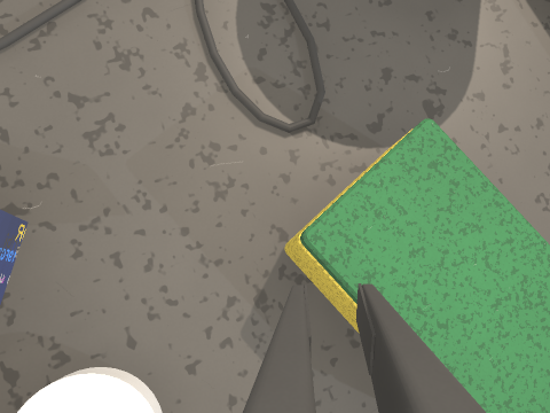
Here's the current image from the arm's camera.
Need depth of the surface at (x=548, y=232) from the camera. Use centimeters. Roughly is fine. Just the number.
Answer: 18
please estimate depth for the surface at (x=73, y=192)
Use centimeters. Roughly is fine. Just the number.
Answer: 16
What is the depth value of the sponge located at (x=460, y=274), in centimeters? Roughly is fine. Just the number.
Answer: 14
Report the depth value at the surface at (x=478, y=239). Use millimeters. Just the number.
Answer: 142
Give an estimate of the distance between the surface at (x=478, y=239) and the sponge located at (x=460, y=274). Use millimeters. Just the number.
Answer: 13
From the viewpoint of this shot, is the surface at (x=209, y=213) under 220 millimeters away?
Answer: Yes.
